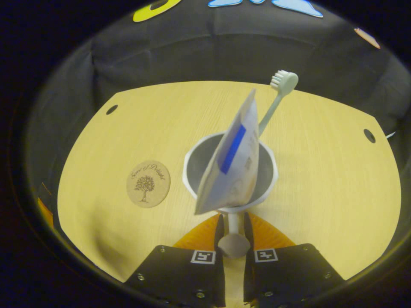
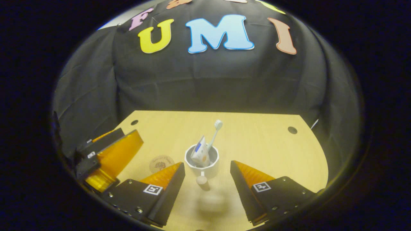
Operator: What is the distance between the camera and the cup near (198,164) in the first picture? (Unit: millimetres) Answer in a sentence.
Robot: I'd estimate 128 mm.
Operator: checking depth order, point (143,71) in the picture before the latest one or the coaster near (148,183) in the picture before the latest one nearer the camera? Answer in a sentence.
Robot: That would be the coaster near (148,183) in the picture before the latest one.
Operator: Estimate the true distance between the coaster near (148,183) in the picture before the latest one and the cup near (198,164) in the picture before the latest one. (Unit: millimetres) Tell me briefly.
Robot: ~132 mm
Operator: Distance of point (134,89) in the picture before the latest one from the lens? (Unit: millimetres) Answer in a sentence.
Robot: I'd estimate 447 mm.
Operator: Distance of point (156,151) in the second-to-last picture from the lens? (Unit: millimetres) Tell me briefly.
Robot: About 247 mm.
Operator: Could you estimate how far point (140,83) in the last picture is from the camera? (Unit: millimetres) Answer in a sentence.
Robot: Its depth is about 631 mm.
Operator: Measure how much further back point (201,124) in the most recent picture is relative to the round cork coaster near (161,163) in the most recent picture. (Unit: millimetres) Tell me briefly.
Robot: 167 mm farther.
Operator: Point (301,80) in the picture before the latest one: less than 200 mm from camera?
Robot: no
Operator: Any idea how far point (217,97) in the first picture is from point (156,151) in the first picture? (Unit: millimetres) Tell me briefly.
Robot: Around 197 mm, point to point.
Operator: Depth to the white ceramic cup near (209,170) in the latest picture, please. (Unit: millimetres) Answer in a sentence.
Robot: It's roughly 190 mm from the lens.
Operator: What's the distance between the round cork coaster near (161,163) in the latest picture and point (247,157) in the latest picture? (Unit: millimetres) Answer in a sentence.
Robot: I'd say 275 mm.
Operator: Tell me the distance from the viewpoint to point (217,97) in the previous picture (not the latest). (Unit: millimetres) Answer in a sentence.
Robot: That's 303 mm.
